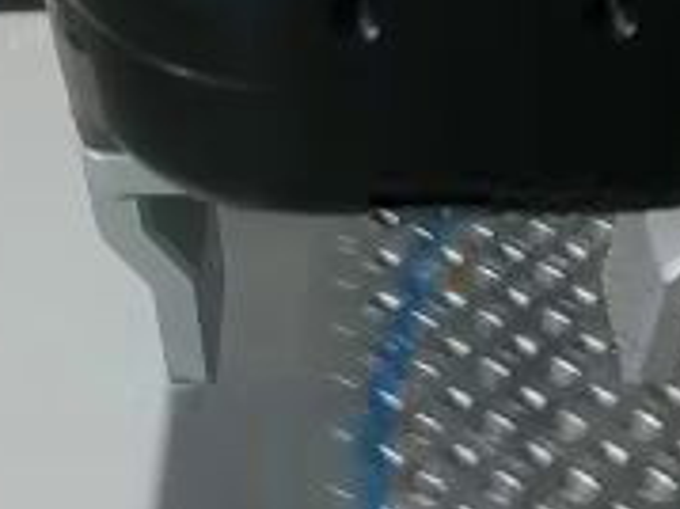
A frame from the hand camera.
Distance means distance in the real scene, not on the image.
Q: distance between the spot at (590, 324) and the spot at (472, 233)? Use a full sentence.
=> In the real scene, the spot at (590, 324) and the spot at (472, 233) are separated by 2.1 inches, point to point.
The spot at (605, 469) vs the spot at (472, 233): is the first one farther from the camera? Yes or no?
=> No.
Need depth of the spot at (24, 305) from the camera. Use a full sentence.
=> The spot at (24, 305) has a depth from the camera of 15.0 inches.
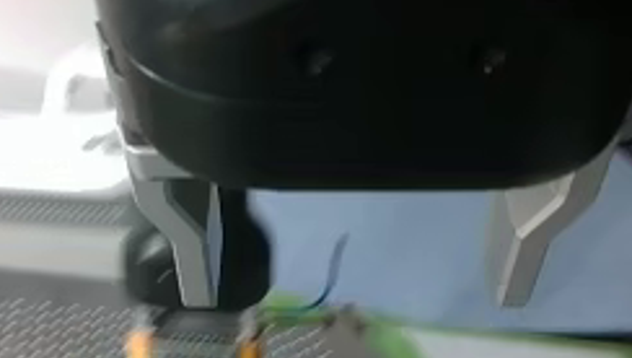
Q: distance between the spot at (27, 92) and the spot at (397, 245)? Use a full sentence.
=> In the real scene, the spot at (27, 92) and the spot at (397, 245) are separated by 24.1 inches, point to point.
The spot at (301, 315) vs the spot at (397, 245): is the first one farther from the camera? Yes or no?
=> No.
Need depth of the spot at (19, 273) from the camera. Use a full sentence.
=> The spot at (19, 273) has a depth from the camera of 25.3 inches.
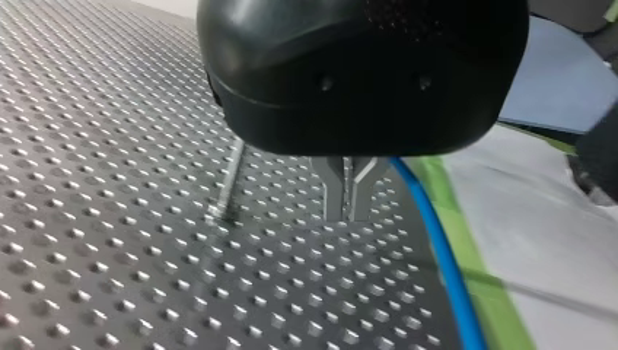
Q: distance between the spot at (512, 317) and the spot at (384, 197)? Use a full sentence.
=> In the real scene, the spot at (512, 317) and the spot at (384, 197) are separated by 5.2 inches, point to point.
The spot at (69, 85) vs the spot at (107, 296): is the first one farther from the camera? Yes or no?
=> Yes.
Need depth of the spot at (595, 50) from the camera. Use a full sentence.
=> The spot at (595, 50) has a depth from the camera of 39.9 inches.
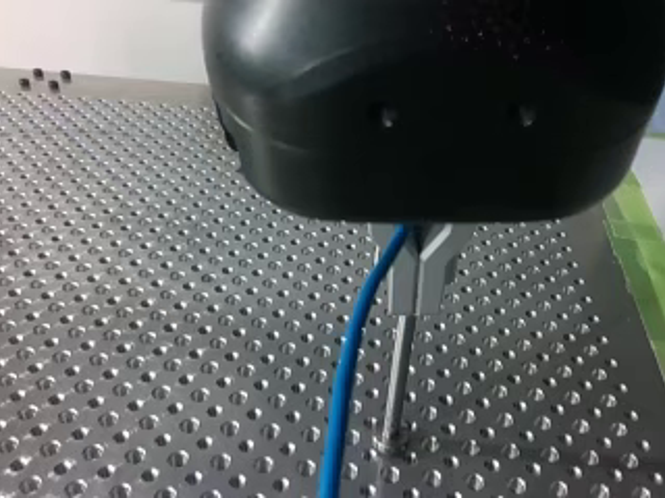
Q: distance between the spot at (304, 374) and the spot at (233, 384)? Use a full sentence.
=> In the real scene, the spot at (304, 374) and the spot at (233, 384) are separated by 1.5 inches, point to point.
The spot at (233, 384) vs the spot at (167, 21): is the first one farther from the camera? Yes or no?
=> No.
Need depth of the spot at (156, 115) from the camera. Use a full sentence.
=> The spot at (156, 115) has a depth from the camera of 24.7 inches.
